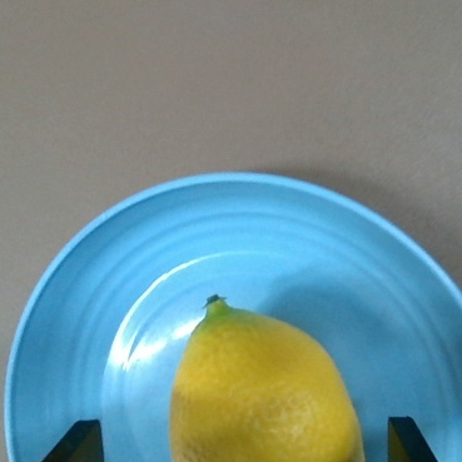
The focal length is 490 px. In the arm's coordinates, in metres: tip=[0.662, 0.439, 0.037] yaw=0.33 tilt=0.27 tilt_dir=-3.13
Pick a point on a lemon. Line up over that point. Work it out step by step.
Lemon: pixel (268, 452)
Spot straight below the gripper: (246, 425)
Gap right in the picture ~ 0.016 m
Gap up in the picture ~ 0.005 m, ignoring height (the point only appears below the landing spot because of the viewpoint)
Picture right, in the arm's axes = (cos(yaw), sin(yaw)) = (cos(0.33), sin(0.33)) = (0.946, 0.324)
Picture up, in the arm's axes = (-sin(yaw), cos(yaw)) = (-0.324, 0.946)
Move = gap right * picture right + gap up * picture up = 0.016 * (0.946, 0.324) + 0.005 * (-0.324, 0.946) = (0.014, 0.010) m
Goal = tip + move = (0.662, 0.439) + (0.014, 0.010) = (0.676, 0.449) m
Length of the move = sqrt(0.014**2 + 0.010**2) = 0.017 m
Already lined up (within 0.02 m)? 0.017 < 0.02, so yes
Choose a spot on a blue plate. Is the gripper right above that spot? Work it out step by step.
Blue plate: pixel (296, 253)
Spot straight below the gripper: (246, 425)
Gap right in the picture ~ 0.013 m
Gap up in the picture ~ 0.057 m
Picture right, in the arm's axes = (cos(yaw), sin(yaw)) = (cos(0.33), sin(0.33)) = (0.946, 0.324)
Picture up, in the arm's axes = (-sin(yaw), cos(yaw)) = (-0.324, 0.946)
Move = gap right * picture right + gap up * picture up = 0.013 * (0.946, 0.324) + 0.057 * (-0.324, 0.946) = (-0.006, 0.058) m
Goal = tip + move = (0.662, 0.439) + (-0.006, 0.058) = (0.656, 0.497) m
Length of the move = sqrt((-0.006)**2 + 0.058**2) = 0.058 m
Lined up (within 0.02 m)? 0.058 >= 0.02, so no
